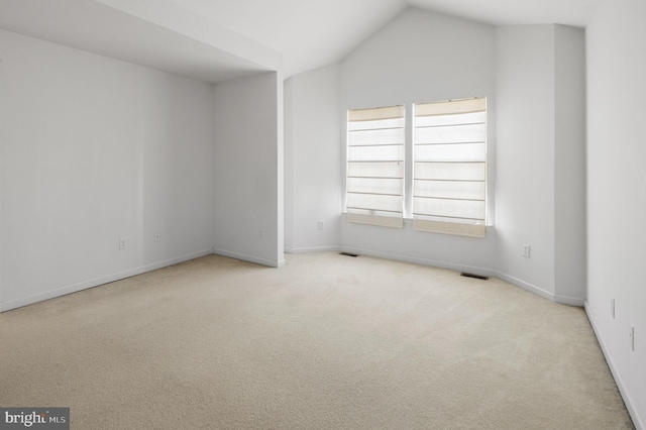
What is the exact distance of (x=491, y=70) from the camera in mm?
4508

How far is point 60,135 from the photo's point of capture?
3799 mm

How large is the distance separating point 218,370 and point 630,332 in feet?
8.00

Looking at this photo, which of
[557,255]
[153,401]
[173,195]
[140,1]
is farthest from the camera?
[173,195]

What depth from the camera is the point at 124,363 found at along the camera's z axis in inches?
97.7

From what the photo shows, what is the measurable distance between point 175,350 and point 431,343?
1895 millimetres

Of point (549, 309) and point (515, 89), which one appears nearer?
point (549, 309)

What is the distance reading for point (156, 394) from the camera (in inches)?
84.3

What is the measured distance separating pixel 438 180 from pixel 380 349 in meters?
2.99

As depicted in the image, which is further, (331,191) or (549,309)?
(331,191)

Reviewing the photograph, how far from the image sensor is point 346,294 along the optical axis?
3.93 m

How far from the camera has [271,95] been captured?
4.88m

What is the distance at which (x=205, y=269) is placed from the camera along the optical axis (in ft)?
16.1

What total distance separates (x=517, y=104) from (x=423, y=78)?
1347 millimetres

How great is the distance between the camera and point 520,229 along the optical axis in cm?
418

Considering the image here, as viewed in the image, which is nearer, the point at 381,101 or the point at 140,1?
the point at 140,1

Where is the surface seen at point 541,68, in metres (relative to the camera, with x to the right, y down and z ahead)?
(2.25, -1.51, 3.79)

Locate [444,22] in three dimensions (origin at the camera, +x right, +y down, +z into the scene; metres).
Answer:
(1.59, -2.51, 4.81)

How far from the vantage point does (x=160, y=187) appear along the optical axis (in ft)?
16.2

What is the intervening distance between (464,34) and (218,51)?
3.04 metres

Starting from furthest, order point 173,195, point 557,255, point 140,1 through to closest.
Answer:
point 173,195
point 557,255
point 140,1

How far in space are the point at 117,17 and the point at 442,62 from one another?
3748mm

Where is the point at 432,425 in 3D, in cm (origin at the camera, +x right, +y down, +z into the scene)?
(55, 106, 187)
